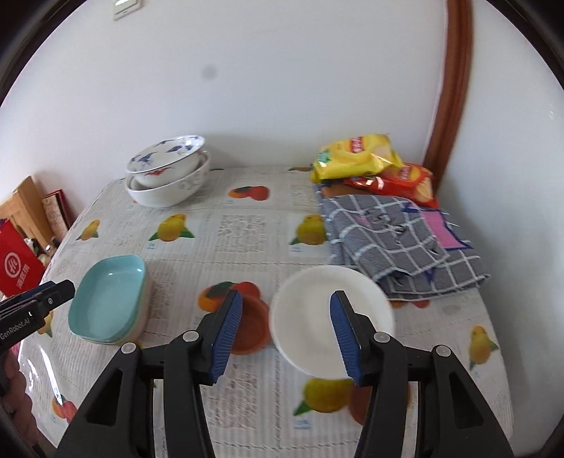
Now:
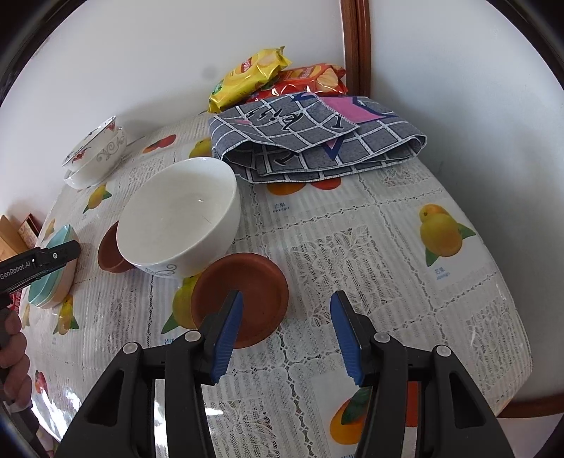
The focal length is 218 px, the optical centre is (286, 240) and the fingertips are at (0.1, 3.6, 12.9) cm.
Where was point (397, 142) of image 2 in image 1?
[472, 278]
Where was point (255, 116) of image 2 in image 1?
[371, 217]
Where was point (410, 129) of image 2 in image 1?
[481, 266]
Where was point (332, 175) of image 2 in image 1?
[426, 297]
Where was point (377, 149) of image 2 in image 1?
[459, 282]
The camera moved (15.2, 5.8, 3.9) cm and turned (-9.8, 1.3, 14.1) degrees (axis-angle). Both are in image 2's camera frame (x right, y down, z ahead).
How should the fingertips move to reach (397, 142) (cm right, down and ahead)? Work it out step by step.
In image 1: (472, 278)
Lens distortion: too large to triangulate
Depth ≈ 20.2 cm
Right of the camera ≈ 12.3 cm
Down from the camera ≈ -10.9 cm
From the fingertips = (right, down, depth) - fingertips = (12.3, -10.9, 20.2) - (0.1, 3.6, 12.9) = (12.2, -14.5, 7.3) cm
Between the fingers? no
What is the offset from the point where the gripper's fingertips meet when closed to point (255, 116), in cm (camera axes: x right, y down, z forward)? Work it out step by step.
In image 1: (371, 217)
Lens distortion: too large to triangulate
Depth ≈ 27.5 cm
Right of the camera ≈ -4.4 cm
Down from the camera ≈ -17.9 cm
From the fingertips = (right, down, depth) - fingertips = (-4.4, -17.9, 27.5) - (0.1, 3.6, 12.9) = (-4.5, -21.5, 14.6) cm
Between the fingers? no
